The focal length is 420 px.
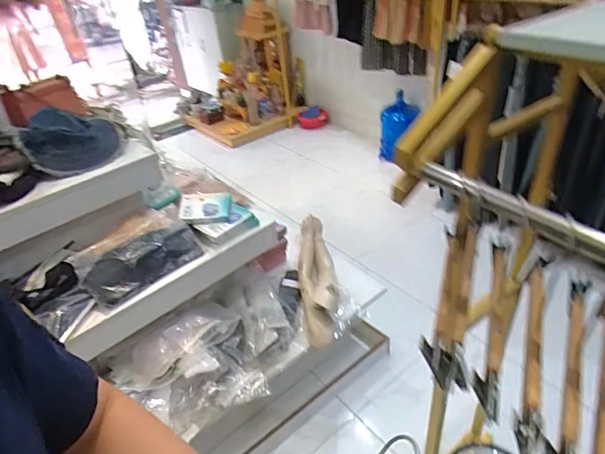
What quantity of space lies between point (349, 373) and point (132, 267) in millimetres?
897

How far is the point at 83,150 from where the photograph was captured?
1193mm

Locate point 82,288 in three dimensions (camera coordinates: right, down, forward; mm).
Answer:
(-600, 168, 1134)

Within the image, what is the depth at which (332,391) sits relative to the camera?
1.541 metres

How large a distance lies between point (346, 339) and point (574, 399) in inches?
50.84

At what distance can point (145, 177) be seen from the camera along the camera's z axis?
4.613ft

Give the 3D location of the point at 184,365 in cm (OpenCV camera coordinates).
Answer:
(-33.4, 39.2, 117.9)

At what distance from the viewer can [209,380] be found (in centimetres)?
116.2

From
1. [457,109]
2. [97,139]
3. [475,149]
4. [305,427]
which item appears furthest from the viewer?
[305,427]

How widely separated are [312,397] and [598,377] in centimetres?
127.0

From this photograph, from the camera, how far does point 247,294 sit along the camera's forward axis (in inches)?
55.83

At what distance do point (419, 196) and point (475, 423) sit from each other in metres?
1.452

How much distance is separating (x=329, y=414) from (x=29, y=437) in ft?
4.514

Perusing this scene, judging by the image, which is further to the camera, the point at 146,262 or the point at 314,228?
the point at 314,228

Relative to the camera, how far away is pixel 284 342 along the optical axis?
1.301m

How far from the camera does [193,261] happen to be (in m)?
1.271

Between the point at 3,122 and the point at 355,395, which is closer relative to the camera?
the point at 3,122

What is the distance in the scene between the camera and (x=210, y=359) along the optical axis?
1200mm

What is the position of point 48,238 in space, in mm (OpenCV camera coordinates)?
(-772, 36, 1266)

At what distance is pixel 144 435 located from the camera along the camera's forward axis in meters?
0.346

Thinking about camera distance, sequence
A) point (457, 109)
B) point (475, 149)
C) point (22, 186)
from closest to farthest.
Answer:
point (457, 109) → point (475, 149) → point (22, 186)

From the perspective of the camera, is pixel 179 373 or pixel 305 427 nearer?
pixel 179 373

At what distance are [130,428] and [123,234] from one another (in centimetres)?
101.5
